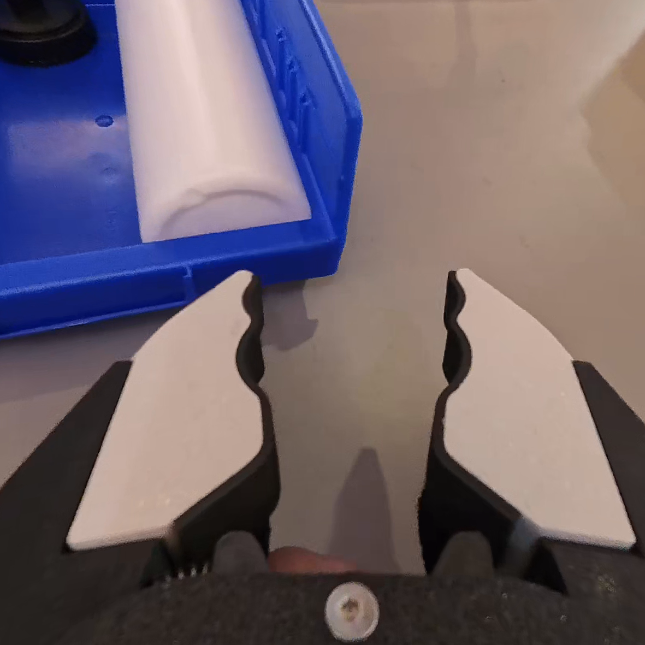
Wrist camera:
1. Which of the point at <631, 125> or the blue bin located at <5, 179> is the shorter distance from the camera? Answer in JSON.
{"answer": "blue bin located at <5, 179>"}
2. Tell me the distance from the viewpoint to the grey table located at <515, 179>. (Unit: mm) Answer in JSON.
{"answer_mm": 280}
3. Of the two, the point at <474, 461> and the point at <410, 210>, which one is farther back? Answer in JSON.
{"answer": "point at <410, 210>"}
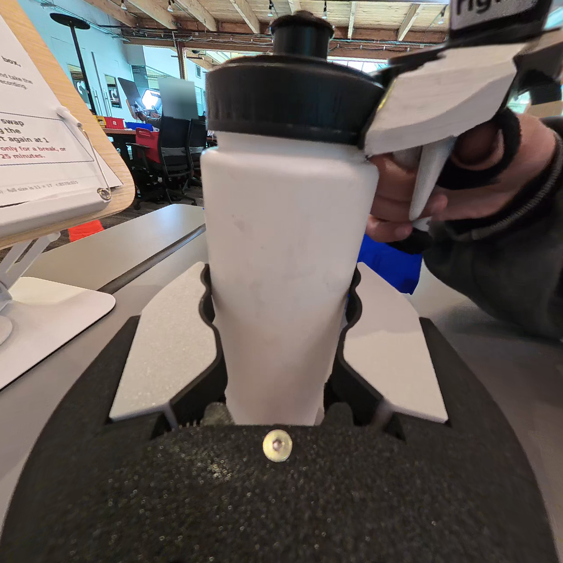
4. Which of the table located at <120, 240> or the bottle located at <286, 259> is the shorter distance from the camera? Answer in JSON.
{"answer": "bottle"}
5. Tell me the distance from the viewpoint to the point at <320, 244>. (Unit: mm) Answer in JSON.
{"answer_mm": 84}
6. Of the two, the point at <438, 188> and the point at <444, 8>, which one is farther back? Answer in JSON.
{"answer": "point at <444, 8>"}
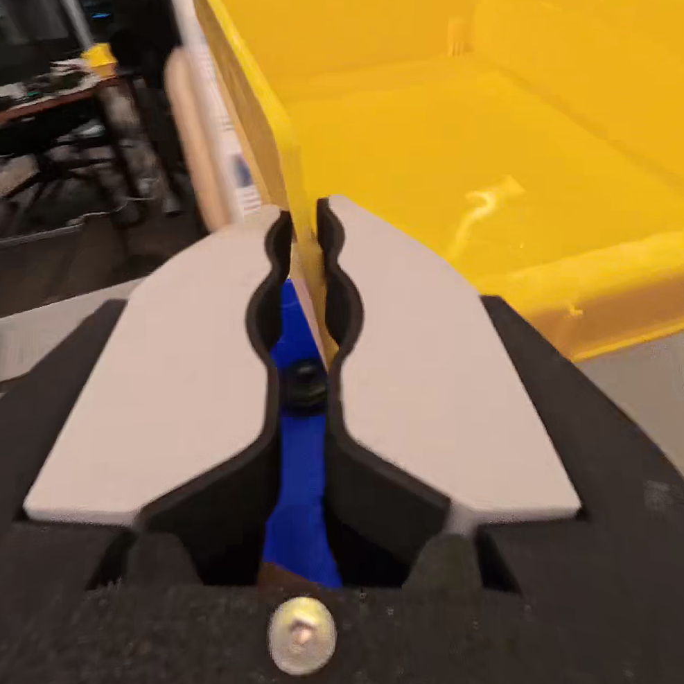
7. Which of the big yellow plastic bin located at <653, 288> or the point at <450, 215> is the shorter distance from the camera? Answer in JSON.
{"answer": "big yellow plastic bin located at <653, 288>"}
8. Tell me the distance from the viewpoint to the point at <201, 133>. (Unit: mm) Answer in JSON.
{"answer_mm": 548}
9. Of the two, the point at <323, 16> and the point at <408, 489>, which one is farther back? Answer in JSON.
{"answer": "point at <323, 16>"}
